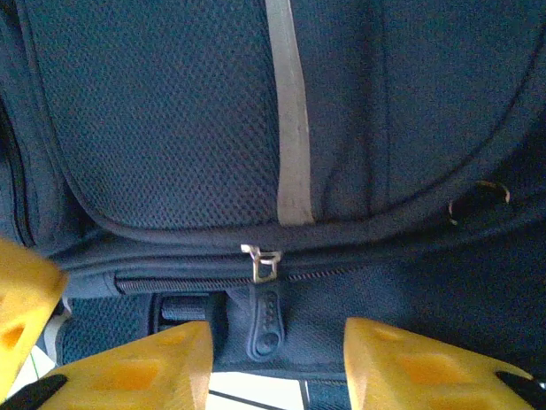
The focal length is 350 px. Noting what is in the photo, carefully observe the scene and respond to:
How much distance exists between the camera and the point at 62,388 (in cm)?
6.0

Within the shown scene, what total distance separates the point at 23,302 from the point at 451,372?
0.099m

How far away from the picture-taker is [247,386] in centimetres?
19.4

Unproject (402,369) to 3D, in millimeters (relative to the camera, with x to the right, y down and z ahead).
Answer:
(24, 31, 65)

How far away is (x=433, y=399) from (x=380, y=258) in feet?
0.157

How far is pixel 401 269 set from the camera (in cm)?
11.0

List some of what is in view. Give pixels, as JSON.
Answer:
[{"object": "small metal slider", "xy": [262, 260]}]

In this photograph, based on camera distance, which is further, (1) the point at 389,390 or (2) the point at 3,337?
(2) the point at 3,337

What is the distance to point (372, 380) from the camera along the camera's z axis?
2.70 inches

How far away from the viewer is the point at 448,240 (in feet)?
0.326

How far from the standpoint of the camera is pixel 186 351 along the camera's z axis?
0.072m

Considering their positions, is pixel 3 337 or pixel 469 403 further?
pixel 3 337

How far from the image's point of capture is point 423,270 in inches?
4.28

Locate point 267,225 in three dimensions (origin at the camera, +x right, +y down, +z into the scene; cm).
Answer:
(-0.1, 0.6, 9.5)

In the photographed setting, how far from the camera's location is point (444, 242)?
0.099 meters

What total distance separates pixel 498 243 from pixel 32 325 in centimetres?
13.3

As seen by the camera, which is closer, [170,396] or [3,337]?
[170,396]
